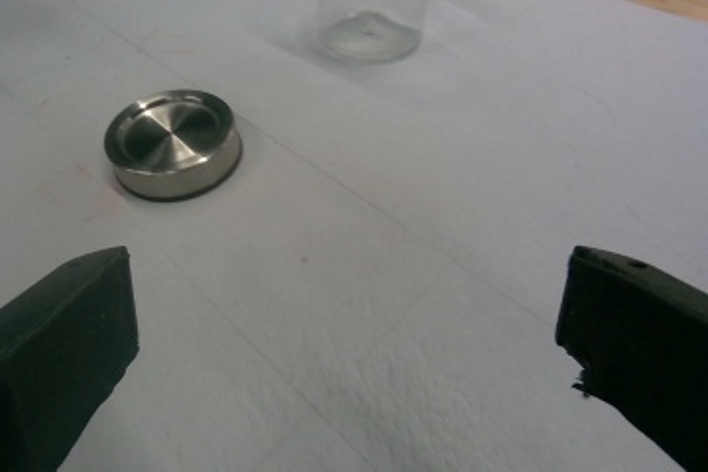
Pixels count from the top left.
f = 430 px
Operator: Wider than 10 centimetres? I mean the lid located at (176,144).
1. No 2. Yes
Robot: 1. No
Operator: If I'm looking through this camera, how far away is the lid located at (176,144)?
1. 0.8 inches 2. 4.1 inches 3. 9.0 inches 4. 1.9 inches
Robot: 3. 9.0 inches
